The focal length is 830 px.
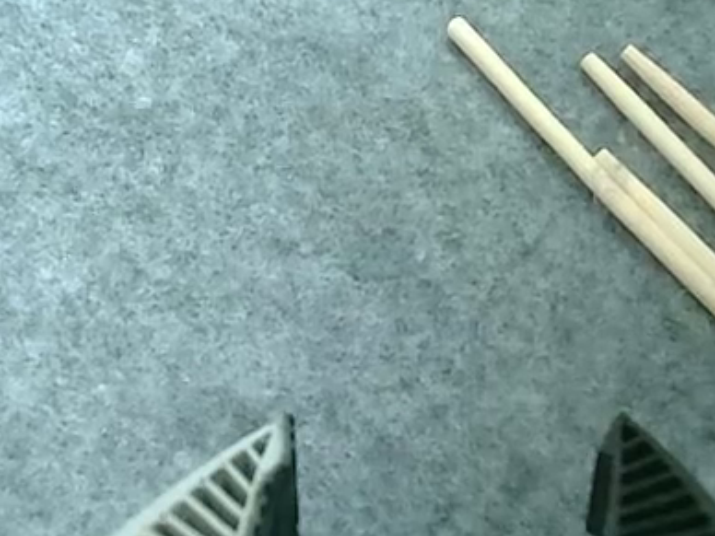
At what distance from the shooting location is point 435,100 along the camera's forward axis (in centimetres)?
20.8

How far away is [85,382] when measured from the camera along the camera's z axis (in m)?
0.181

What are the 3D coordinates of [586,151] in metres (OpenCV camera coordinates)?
(0.056, -0.028, 0.203)

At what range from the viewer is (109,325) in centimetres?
18.5

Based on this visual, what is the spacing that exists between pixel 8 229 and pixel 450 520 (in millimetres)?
117

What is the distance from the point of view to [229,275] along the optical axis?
0.626 feet

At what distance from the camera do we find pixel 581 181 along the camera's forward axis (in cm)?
20.5

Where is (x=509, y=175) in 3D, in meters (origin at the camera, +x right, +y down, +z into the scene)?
(0.037, -0.022, 0.203)

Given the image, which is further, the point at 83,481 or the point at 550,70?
the point at 550,70

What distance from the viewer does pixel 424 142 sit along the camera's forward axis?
0.671ft

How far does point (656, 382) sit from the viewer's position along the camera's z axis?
0.624 feet

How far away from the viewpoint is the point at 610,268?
198 millimetres

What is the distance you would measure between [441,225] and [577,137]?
0.141 ft

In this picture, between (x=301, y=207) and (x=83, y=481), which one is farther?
(x=301, y=207)

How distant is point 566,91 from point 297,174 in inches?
2.83

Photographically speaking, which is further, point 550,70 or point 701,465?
point 550,70

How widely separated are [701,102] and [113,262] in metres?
0.151

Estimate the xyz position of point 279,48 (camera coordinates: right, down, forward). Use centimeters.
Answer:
(-1.9, -5.3, 20.9)

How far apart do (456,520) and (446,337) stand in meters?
0.041

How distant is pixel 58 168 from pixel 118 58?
1.22 inches

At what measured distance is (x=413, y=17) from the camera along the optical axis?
21.6 centimetres
